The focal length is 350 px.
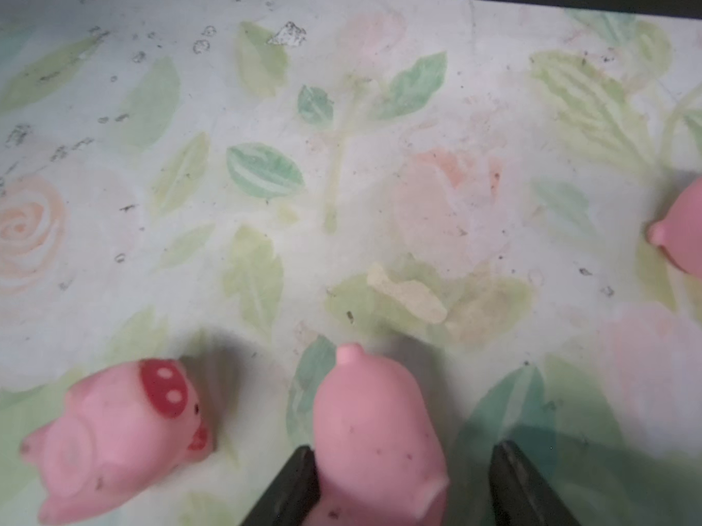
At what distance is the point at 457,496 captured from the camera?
9.4cm

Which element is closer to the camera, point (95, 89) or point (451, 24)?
point (451, 24)

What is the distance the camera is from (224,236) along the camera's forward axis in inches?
5.31

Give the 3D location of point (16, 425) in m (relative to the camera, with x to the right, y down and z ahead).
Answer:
(-0.112, 0.051, 0.135)

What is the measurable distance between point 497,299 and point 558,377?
2.7cm

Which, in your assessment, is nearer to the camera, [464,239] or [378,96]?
[464,239]

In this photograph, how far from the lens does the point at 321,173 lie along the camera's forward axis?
0.132 m

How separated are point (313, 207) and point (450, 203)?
49 mm

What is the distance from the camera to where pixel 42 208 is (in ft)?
0.525

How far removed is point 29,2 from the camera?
0.664 feet

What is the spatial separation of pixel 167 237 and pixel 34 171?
0.250 feet

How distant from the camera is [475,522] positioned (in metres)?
0.091

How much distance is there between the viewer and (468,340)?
0.103 metres

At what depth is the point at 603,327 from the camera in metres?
0.095

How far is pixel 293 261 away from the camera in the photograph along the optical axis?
0.411 feet

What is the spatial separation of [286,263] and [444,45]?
3.99 inches

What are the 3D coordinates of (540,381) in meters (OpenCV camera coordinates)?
(0.055, 0.032, 0.095)

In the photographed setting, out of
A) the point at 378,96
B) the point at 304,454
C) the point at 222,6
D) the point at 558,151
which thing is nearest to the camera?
the point at 304,454

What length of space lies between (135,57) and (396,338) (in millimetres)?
169

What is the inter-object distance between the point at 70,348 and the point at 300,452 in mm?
99

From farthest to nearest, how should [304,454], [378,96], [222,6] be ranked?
[222,6] → [378,96] → [304,454]

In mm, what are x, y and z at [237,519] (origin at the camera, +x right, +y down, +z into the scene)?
(-32, 70, 107)

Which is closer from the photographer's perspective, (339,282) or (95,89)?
(339,282)
